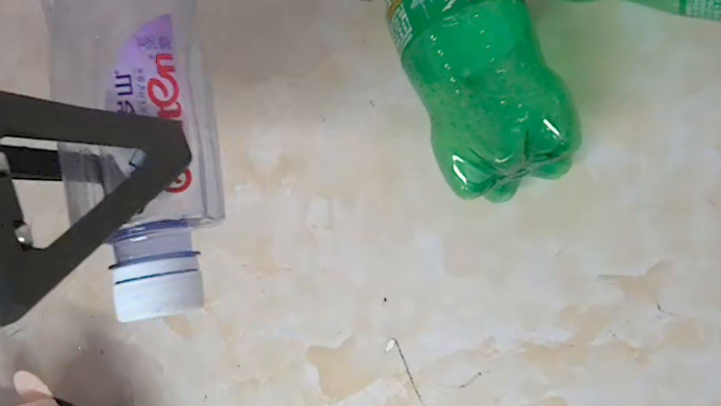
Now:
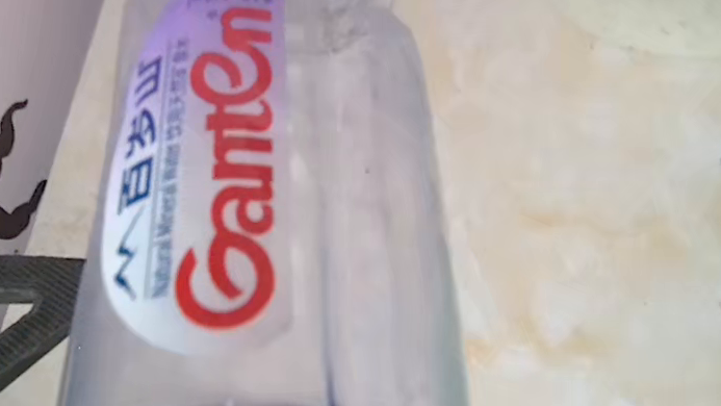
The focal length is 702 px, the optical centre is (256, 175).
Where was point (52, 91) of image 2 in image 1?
out of view
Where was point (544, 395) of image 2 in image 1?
[265, 216]
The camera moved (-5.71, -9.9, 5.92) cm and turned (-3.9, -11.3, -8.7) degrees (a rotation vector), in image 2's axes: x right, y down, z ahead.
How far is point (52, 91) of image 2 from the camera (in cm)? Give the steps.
In image 1: out of view, so can't triangulate
Depth by eye ≈ 73.4 cm
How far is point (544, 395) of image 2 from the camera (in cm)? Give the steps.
In image 1: (265, 216)
Lens distortion: small, but non-square pixels can throw off triangulation
Depth by eye ≈ 34.2 cm
